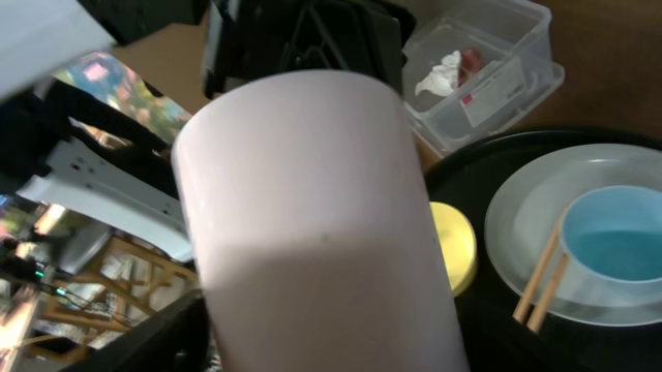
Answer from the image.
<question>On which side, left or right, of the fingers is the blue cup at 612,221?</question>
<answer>right</answer>
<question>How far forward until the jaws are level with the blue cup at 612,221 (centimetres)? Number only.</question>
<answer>17.1</answer>
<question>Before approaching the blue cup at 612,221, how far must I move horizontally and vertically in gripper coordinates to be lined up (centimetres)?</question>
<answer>right 23.8; down 7.3</answer>
